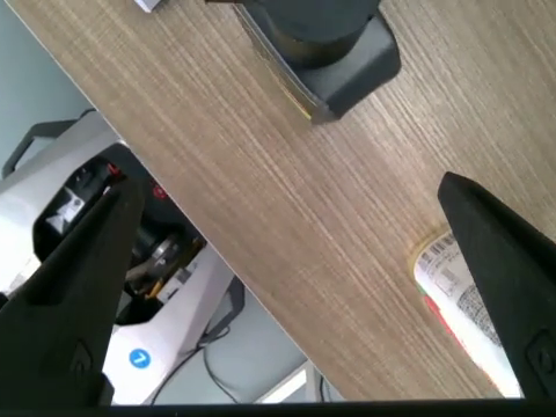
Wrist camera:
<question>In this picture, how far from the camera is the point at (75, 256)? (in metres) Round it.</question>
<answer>Roughly 0.09 m from the viewpoint.</answer>
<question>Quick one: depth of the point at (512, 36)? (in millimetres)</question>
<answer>Depth: 224 mm.</answer>
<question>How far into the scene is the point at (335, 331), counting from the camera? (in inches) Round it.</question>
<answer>Close to 10 in.</answer>
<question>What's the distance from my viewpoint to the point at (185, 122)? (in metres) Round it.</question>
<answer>0.24 m.</answer>
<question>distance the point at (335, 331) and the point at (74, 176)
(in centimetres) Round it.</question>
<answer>I'd say 72 cm.</answer>
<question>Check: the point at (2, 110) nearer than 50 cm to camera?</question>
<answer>nope</answer>
